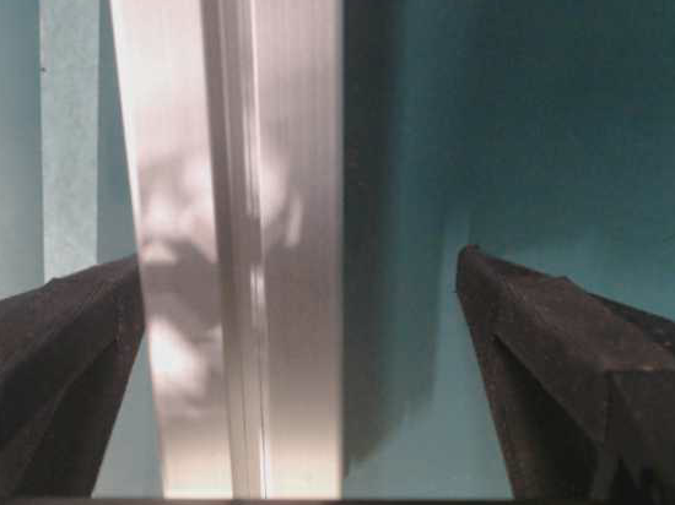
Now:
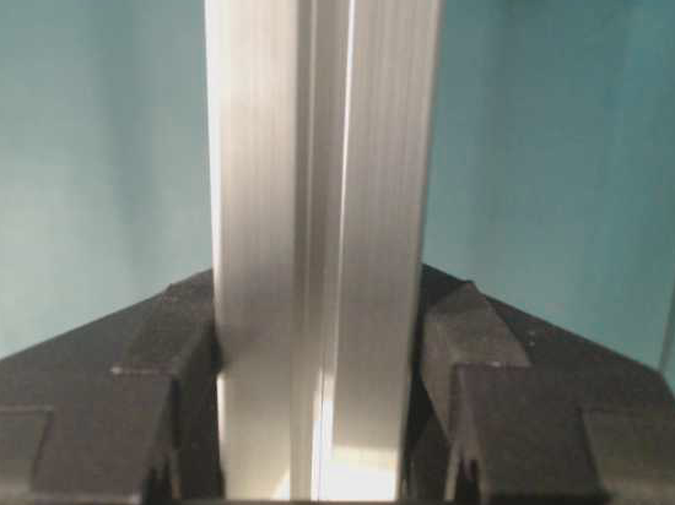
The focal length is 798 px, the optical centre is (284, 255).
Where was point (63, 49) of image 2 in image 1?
out of view
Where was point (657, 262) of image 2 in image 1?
out of view
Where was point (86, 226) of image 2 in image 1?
out of view
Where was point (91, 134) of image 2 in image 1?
out of view
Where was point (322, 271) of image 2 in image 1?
moved
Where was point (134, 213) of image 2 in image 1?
out of view
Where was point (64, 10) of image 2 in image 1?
out of view
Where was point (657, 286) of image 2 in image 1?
out of view
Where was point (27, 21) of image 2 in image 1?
out of view
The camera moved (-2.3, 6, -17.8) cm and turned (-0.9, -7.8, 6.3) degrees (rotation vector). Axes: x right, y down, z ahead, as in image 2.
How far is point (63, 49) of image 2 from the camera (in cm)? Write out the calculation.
Same point in image 1: out of view, so can't triangulate
Depth ~ 35.5 cm
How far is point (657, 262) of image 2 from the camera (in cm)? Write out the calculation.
Same point in image 1: out of view, so can't triangulate
Depth ~ 37.0 cm
